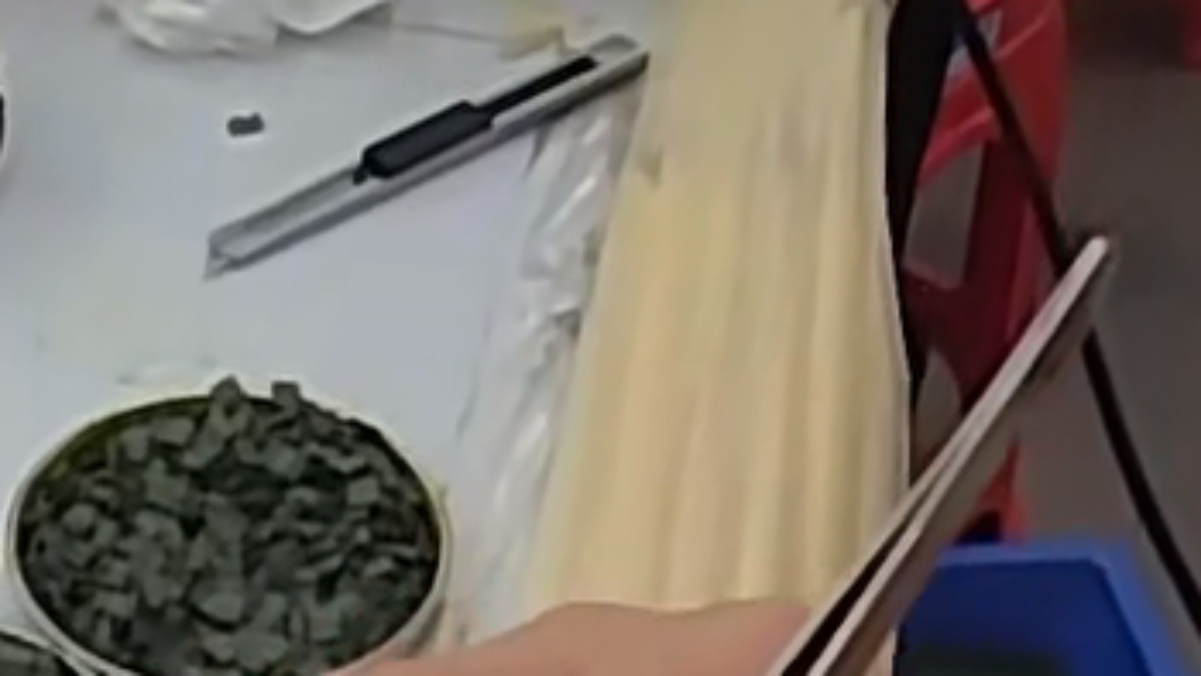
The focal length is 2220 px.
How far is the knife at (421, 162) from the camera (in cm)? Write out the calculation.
Opposite edges: (207, 253), (642, 46)
True size across the view ≈ 11.2 cm
Size in the image = √((642 - 207)² + (253 - 46)²) = 482 px
Depth = focal length · true size / size in the image = 2220 · 11.2 / 482 = 51.6 cm
